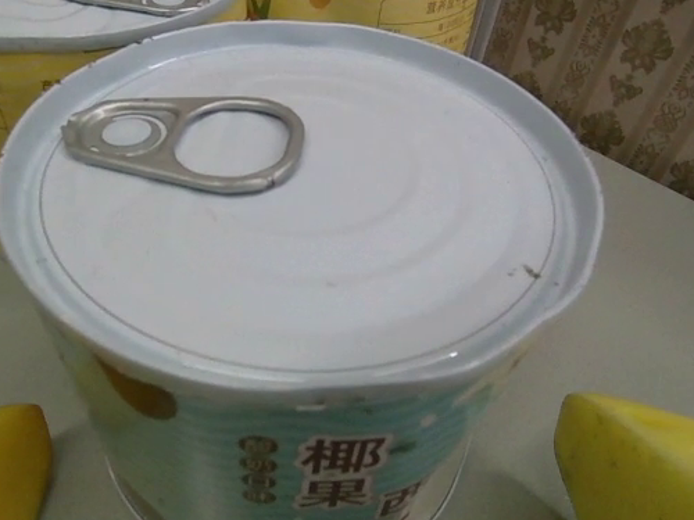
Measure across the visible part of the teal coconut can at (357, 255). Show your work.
True size ~ 6.9 cm
Edges: (77, 387), (580, 151)
Size in pixels = sqrt((580 - 77)**2 + (387 - 151)**2) = 556 px
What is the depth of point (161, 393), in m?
0.05
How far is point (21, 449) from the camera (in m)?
0.09
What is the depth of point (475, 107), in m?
0.08
